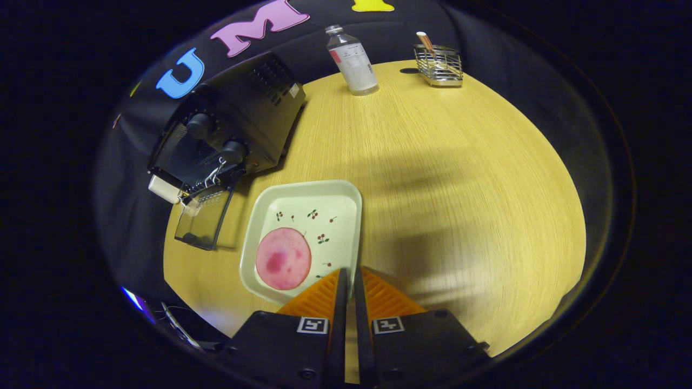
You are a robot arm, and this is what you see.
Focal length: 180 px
farther of the table at (x=459, y=205) and the spot at (x=308, y=212)	spot at (x=308, y=212)
farther target (the spot at (x=447, y=198), the cream tray)	cream tray
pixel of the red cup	not in the image
the spot at (x=488, y=276) range from camera (cm)	10.5
the black toaster oven depth (from camera) (cm)	15.6
